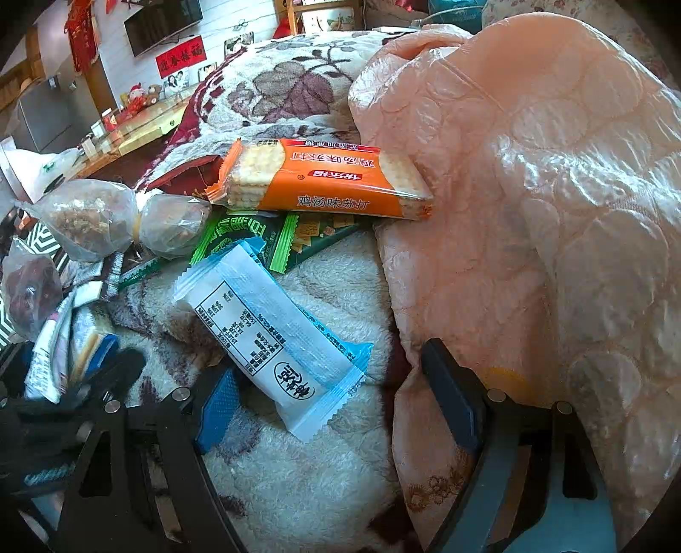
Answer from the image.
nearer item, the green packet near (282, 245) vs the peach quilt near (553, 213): the peach quilt
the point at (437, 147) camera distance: 13.8 centimetres
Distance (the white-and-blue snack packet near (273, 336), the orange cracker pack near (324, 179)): 7.8 centimetres
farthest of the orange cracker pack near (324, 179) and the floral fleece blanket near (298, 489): the orange cracker pack
